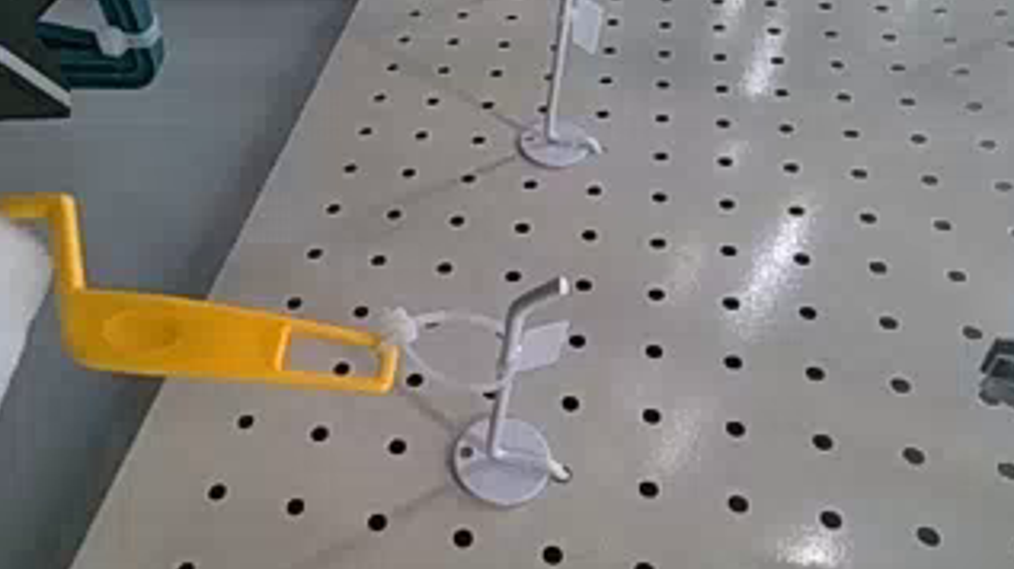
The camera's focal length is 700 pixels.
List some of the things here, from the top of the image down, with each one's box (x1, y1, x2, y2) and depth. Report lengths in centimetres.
white zip tie: [96, 16, 163, 58]; 21.8 cm
white metal hook: [486, 278, 569, 483]; 15.9 cm

